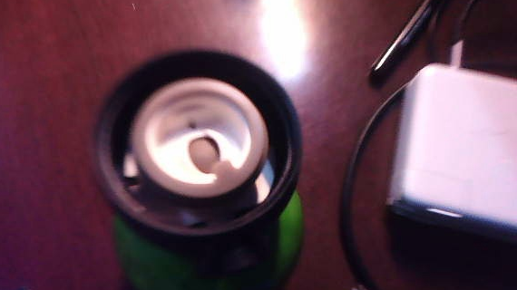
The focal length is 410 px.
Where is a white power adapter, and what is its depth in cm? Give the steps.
Pixel: (455, 161)
Endpoints: (451, 226), (475, 71)
Apparent size = √((475 - 451)² + (226 - 71)²) = 157 px
Actual size ≈ 8.2 cm
Depth = focal length · actual size / apparent size = 410 · 8.2 / 157 = 21.4 cm
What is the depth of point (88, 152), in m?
0.24
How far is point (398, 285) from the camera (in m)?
0.21
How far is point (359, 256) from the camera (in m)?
0.21
